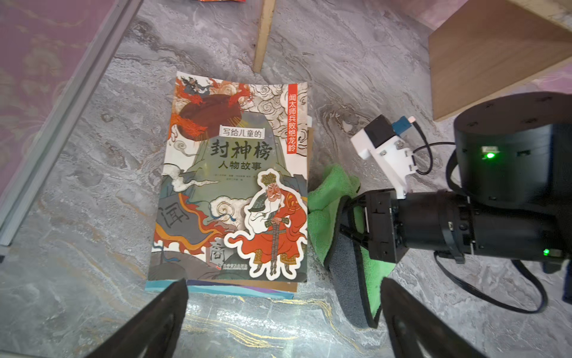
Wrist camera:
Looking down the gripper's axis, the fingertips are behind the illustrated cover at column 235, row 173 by 15.7 cm.
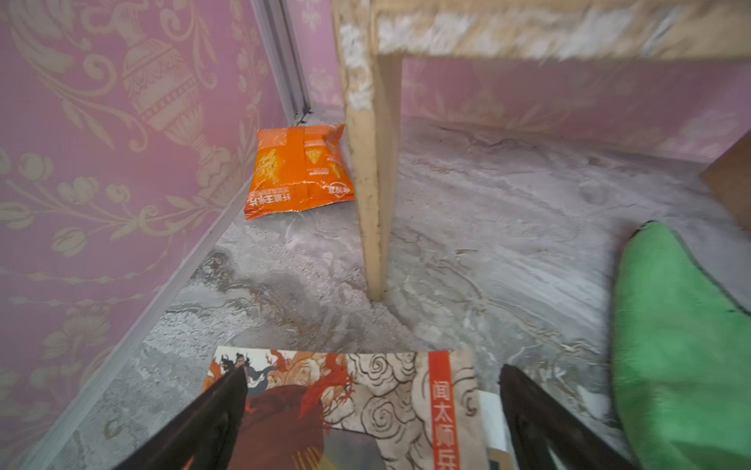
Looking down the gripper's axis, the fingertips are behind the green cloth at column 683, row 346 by 8.6 cm.
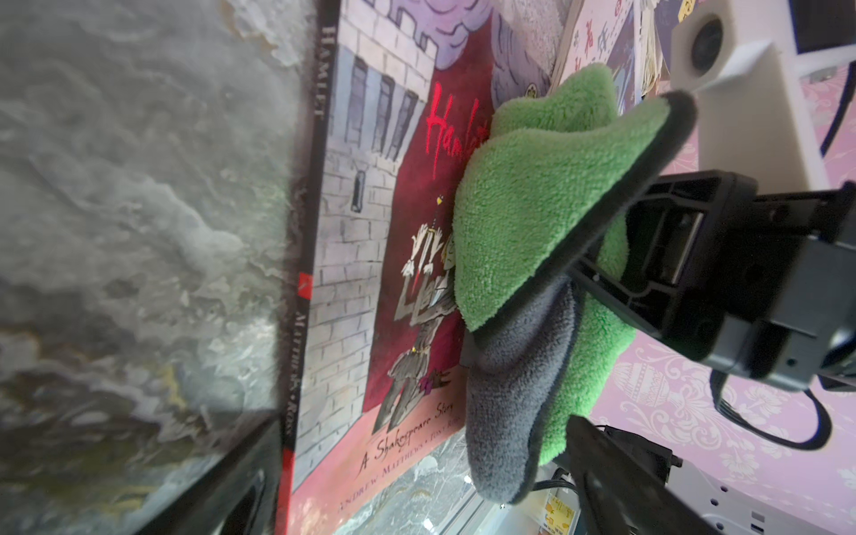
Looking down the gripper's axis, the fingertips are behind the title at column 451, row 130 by 7.3 cm.
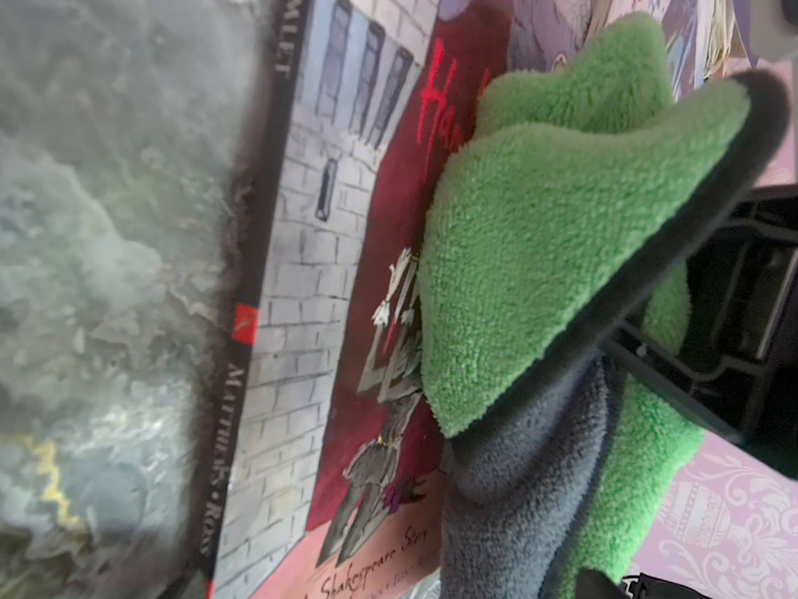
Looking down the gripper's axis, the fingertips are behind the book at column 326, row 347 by 4.1 cm.
